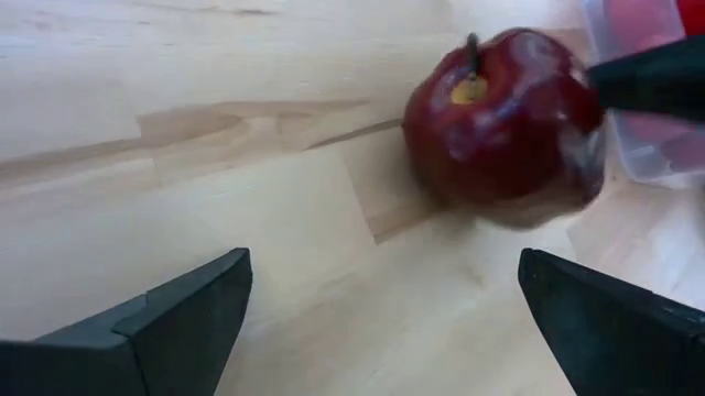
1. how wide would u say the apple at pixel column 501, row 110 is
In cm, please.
To grasp the apple at pixel column 501, row 110, the gripper must open about 7.1cm.
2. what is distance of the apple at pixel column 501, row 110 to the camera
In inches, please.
The depth of the apple at pixel column 501, row 110 is 4.5in.
